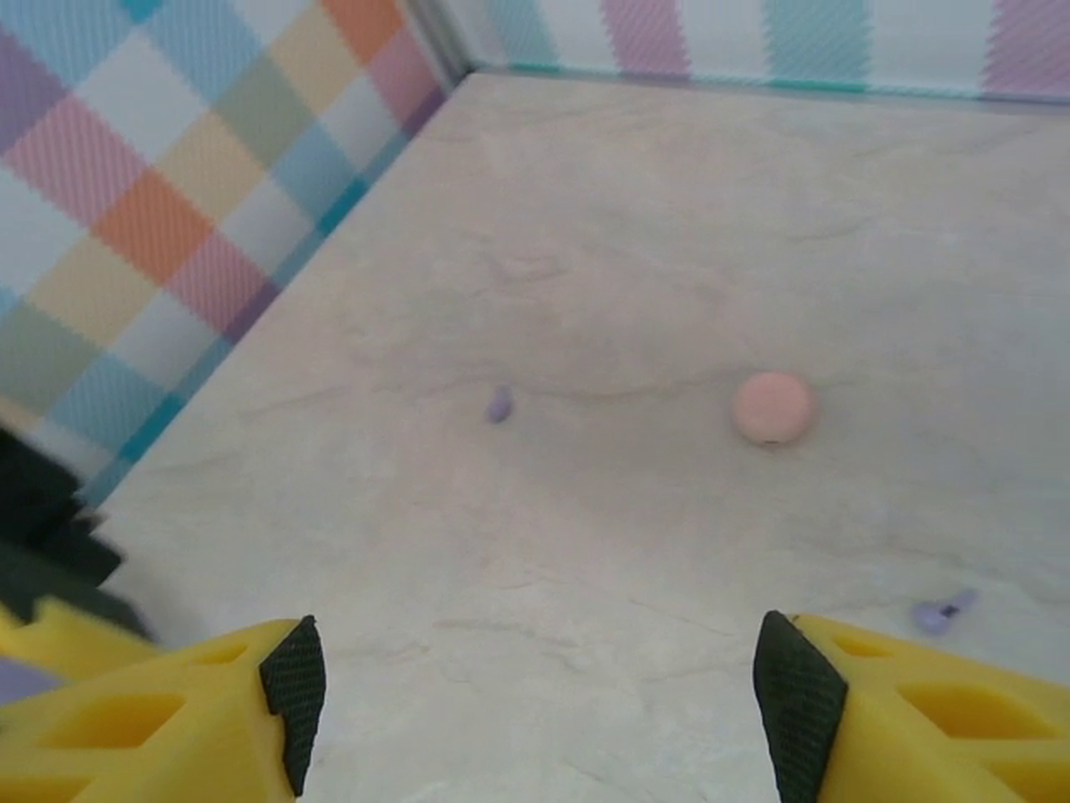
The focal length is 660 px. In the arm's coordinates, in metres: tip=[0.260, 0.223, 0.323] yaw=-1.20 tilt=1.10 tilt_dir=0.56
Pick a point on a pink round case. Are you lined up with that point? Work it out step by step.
Pink round case: pixel (773, 407)
Spot straight below the gripper: (754, 796)
Error right in the picture: about 0.056 m
Error up in the picture: about 0.212 m
Picture right, in the arm's axes = (cos(yaw), sin(yaw)) = (cos(-1.20), sin(-1.20)) = (0.362, -0.932)
Picture up, in the arm's axes = (-sin(yaw), cos(yaw)) = (0.932, 0.362)
Move = error right * picture right + error up * picture up = 0.056 * (0.362, -0.932) + 0.212 * (0.932, 0.362) = (0.218, 0.025) m
New position = tip + move = (0.260, 0.223) + (0.218, 0.025) = (0.478, 0.248) m
Distance to move = sqrt(0.218^2 + 0.025^2) = 0.219 m
Lined up (within 0.02 m)? 0.219 >= 0.02, so no
